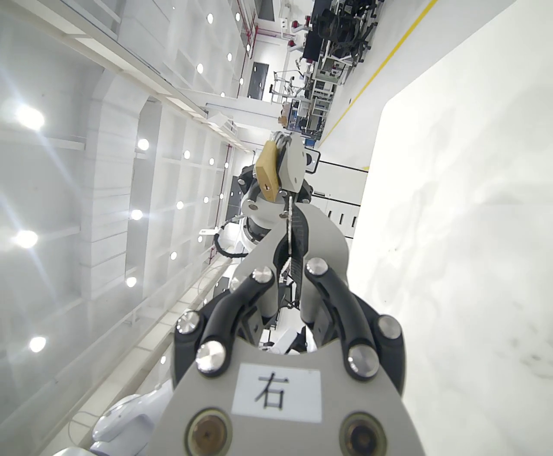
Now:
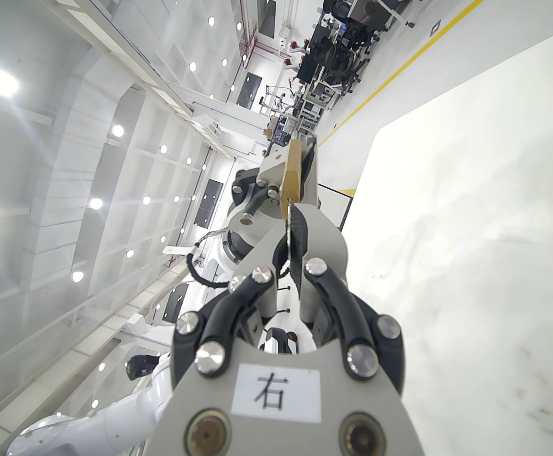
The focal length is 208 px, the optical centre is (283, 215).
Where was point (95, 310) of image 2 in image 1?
[151, 309]
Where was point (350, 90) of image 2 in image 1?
[361, 59]
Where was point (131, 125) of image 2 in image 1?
[154, 137]
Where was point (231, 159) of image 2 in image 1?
[250, 153]
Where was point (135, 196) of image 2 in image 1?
[169, 202]
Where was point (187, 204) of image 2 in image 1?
[216, 203]
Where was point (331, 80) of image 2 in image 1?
[339, 53]
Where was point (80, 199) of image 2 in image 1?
[122, 212]
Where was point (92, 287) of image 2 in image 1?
[145, 289]
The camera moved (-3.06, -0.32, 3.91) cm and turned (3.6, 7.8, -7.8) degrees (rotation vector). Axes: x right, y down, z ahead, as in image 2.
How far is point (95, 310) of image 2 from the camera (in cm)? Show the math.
In image 1: (151, 309)
Lens distortion: too large to triangulate
Depth ≈ 430.5 cm
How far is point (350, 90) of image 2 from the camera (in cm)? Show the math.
In image 1: (361, 59)
Lens distortion: small
Without the rotation = (361, 59) rotated by (-3.6, -7.8, 7.8) degrees = (345, 94)
Parallax in x = 345 − 350 = -5 px, too small to triangulate
Depth ≈ 417.0 cm
